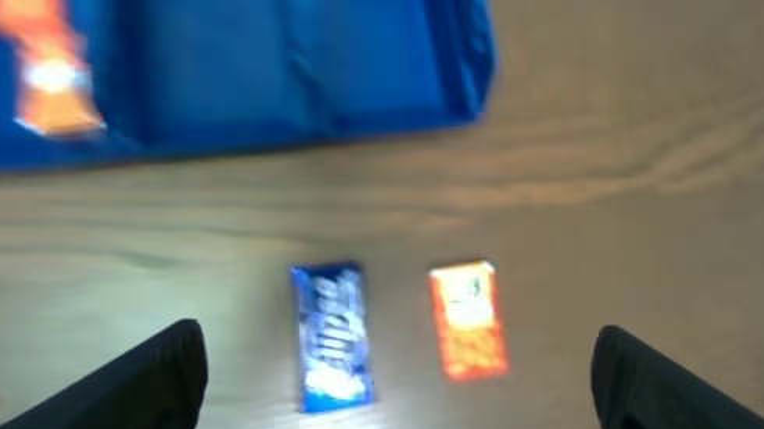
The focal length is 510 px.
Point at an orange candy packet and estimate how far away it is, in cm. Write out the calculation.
Location: (465, 320)
Endpoints: (460, 262), (476, 378)
Size in pixels = √((476 - 460)² + (378 - 262)²) = 117 px
Actual size ≈ 6.4 cm
Depth = focal length · actual size / size in pixels = 510 · 6.4 / 117 = 27.9 cm
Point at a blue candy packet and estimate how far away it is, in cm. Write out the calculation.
Location: (332, 334)
Endpoints: (323, 264), (337, 408)
Size in pixels = √((337 - 323)² + (408 - 264)²) = 145 px
Actual size ≈ 7.5 cm
Depth = focal length · actual size / size in pixels = 510 · 7.5 / 145 = 26.4 cm
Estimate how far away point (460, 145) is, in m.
0.310
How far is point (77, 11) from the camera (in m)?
0.230
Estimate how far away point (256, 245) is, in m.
0.279
